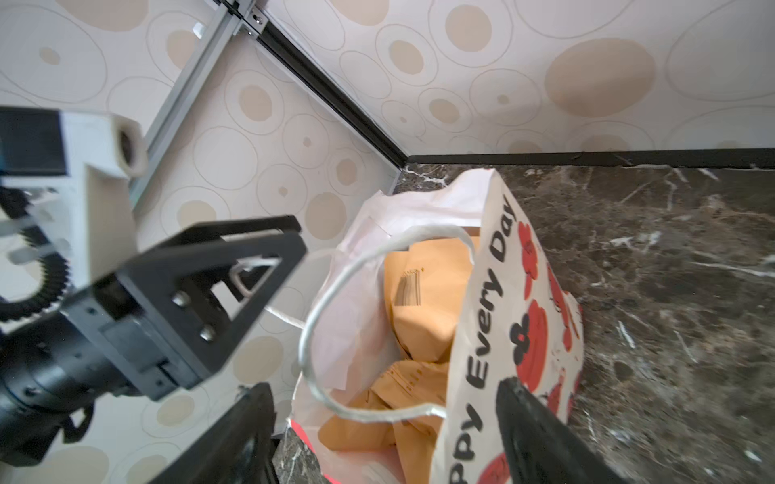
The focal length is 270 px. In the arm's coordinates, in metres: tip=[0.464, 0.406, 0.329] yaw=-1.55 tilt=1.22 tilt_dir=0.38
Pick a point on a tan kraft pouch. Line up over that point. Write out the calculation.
Tan kraft pouch: pixel (424, 322)
Where the gripper would land: (489, 409)
Gap right in the picture ≈ -0.071 m
Gap up in the picture ≈ 0.072 m
Picture right, in the arm's axes = (cos(yaw), sin(yaw)) = (cos(-1.55), sin(-1.55)) = (0.021, -1.000)
Picture up, in the arm's axes = (-sin(yaw), cos(yaw)) = (1.000, 0.021)
Move = gap right × picture right + gap up × picture up = -0.071 × (0.021, -1.000) + 0.072 × (1.000, 0.021) = (0.071, 0.073) m
New position = tip + move = (0.464, 0.406) + (0.071, 0.073) = (0.535, 0.479) m
Distance to move = √(0.071² + 0.073²) = 0.102 m
Lined up before moving (within 0.02 m)? 0.102 ≥ 0.02, so no
